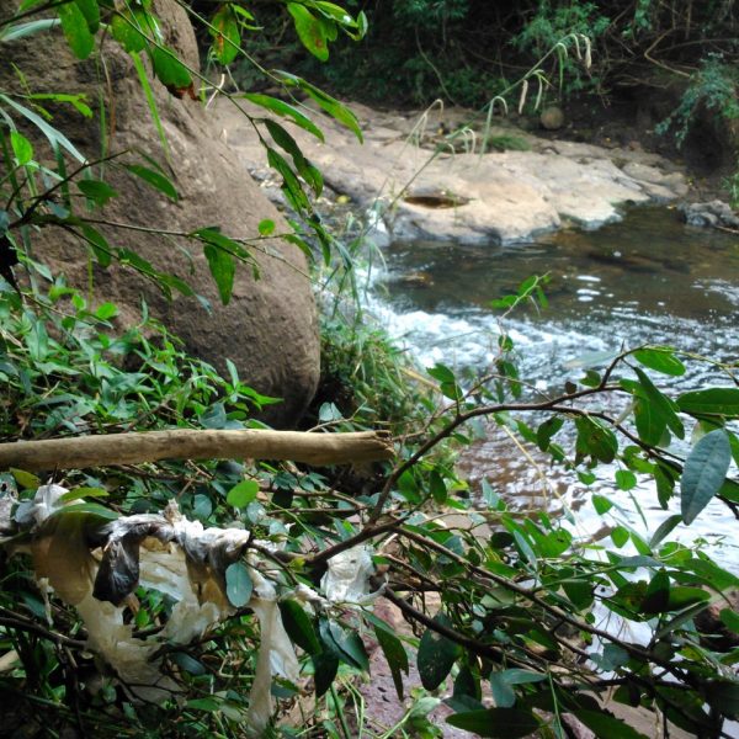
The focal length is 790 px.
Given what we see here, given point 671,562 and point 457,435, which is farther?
point 457,435

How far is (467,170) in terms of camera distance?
859 cm

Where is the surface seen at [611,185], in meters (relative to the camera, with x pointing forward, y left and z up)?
(9.41, -2.88, 2.19)

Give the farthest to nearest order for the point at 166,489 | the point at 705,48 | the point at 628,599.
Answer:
the point at 705,48
the point at 166,489
the point at 628,599

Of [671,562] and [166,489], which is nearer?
[671,562]

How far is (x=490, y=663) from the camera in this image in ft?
2.95

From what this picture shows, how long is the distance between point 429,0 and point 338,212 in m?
5.93

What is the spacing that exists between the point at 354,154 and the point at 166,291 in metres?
7.46

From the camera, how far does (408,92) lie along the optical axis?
38.9ft

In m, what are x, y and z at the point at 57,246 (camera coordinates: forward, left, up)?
(2.11, 0.83, 0.33)

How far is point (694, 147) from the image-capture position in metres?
10.9

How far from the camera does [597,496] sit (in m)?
1.14

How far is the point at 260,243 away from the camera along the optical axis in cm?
240

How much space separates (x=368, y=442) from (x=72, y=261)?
4.90 ft

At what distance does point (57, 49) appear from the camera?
7.25 feet

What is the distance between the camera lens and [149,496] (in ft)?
3.68

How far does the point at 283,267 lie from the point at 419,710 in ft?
5.53

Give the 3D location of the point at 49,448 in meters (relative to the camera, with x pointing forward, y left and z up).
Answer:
(0.94, 0.38, -0.09)

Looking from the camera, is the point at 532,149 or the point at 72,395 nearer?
the point at 72,395

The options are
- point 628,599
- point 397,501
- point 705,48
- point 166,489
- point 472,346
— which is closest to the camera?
point 628,599

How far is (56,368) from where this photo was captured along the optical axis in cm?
138

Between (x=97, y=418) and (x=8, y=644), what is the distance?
0.42 metres

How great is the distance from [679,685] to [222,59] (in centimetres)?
108
